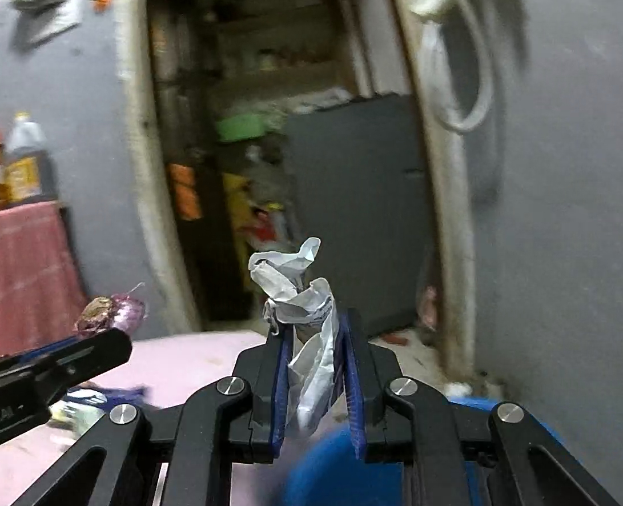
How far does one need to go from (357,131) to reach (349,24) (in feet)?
3.54

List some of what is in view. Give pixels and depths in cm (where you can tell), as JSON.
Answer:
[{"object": "crumpled white wrapper", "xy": [305, 304]}, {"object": "blue bucket", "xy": [331, 493], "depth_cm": 32.0}]

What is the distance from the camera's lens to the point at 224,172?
168.3 centimetres

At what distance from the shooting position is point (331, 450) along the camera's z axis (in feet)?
1.10

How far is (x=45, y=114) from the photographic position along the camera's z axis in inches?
26.04

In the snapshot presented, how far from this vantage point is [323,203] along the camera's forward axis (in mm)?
1141

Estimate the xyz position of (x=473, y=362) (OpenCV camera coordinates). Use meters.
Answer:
(0.470, 0.326, 0.916)

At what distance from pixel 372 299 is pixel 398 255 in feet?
0.60

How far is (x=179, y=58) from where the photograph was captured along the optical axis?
140.8 centimetres

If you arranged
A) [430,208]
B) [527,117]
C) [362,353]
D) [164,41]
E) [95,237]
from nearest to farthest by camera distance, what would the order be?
[362,353]
[527,117]
[95,237]
[430,208]
[164,41]

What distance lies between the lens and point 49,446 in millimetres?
219

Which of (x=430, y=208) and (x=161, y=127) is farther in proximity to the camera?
(x=430, y=208)

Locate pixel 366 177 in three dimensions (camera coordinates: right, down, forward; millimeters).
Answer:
(183, -249, 1142)

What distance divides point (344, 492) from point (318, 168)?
3.122 feet

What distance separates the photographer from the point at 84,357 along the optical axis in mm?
119

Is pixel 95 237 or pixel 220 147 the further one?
pixel 220 147

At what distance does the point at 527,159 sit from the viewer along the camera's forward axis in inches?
24.74

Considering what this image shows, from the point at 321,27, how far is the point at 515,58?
1.62 metres
